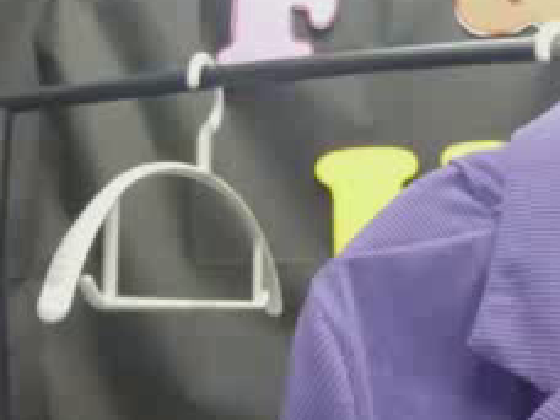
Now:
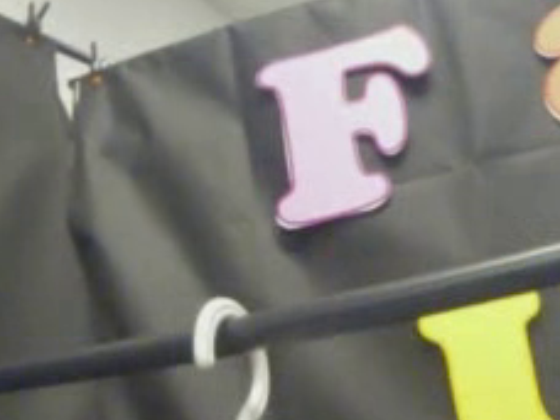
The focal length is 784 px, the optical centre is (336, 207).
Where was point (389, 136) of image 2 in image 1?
[320, 13]
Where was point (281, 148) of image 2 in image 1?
[228, 9]
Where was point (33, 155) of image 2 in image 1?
out of view
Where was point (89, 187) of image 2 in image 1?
[57, 17]
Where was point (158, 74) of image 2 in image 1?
out of view
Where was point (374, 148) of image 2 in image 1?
[306, 21]
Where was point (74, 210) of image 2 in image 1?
[42, 33]
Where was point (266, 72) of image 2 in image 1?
out of view
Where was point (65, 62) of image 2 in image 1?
out of view
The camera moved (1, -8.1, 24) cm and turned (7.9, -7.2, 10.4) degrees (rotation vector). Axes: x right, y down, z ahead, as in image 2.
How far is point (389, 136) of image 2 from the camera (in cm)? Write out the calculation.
Same point in image 1: (320, 13)
Lens distortion: too large to triangulate
Depth ≈ 118.2 cm
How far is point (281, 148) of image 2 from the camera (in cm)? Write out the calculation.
Same point in image 1: (228, 9)
Lens distortion: too large to triangulate
Depth ≈ 123.9 cm
